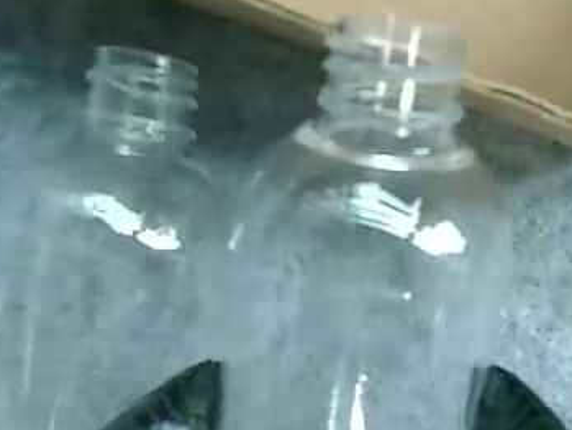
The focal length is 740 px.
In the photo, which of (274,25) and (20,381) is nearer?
(274,25)

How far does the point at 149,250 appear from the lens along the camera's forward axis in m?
0.150

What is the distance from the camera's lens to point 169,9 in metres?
0.147

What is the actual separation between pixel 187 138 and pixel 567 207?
0.256ft

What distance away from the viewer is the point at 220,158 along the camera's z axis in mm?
149

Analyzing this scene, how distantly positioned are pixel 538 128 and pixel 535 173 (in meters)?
0.013

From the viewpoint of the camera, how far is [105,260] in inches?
5.89

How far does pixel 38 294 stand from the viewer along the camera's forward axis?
0.491 feet

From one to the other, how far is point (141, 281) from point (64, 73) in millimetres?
43

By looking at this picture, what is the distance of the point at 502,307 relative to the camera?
14.9cm

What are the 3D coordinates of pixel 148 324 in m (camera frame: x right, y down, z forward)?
(-0.028, 0.022, 0.151)

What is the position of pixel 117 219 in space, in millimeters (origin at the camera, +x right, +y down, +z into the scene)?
(-34, 1, 149)

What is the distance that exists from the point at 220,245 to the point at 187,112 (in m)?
0.027

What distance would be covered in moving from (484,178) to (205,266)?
0.059 metres

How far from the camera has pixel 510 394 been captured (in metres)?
0.117

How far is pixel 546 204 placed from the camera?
14.8 cm

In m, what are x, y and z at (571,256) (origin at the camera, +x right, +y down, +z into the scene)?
(0.058, 0.009, 0.148)

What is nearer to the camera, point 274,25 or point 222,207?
point 274,25

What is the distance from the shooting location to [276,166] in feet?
0.481

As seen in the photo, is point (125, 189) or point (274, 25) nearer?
point (274, 25)

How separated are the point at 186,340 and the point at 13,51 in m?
0.065
